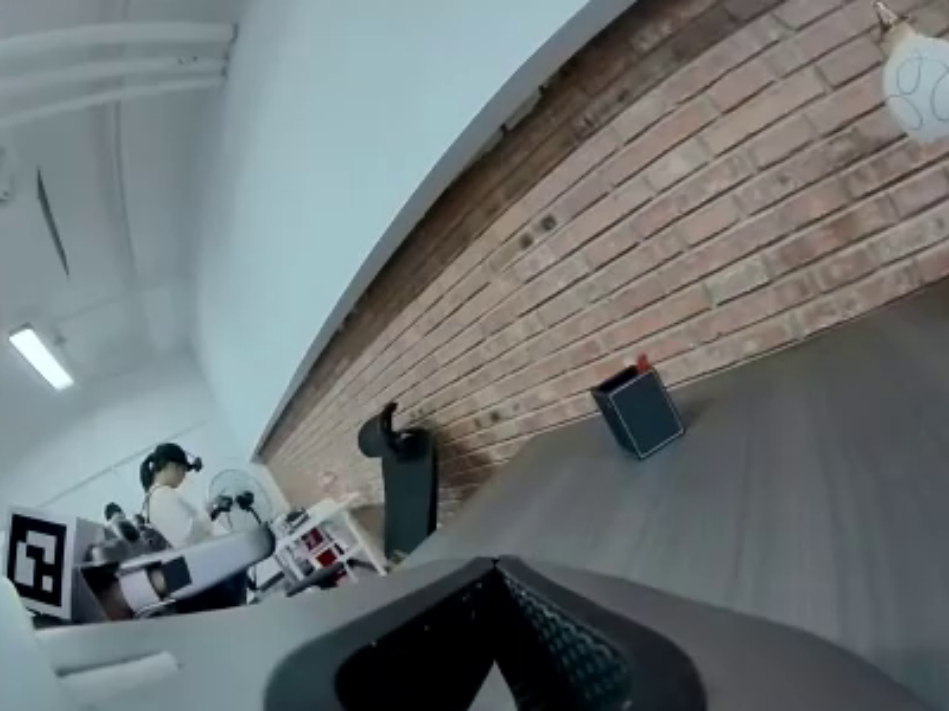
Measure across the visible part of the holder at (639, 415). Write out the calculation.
Real size ≈ 10.0 cm
Opposite edges: (610, 427), (667, 393)
Size in the image = √((667 − 610)² + (427 − 393)²) = 66 px
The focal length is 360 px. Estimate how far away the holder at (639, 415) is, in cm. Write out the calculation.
Distance = focal length × real size / size in the image = 360 × 10.0 / 66 = 54.5 cm
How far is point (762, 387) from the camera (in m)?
0.49
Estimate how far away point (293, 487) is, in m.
3.11
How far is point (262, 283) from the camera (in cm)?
144.4
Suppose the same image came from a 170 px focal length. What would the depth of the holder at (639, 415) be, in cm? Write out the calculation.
Distance = focal length × real size / size in the image = 170 × 10.0 / 66 = 25.8 cm
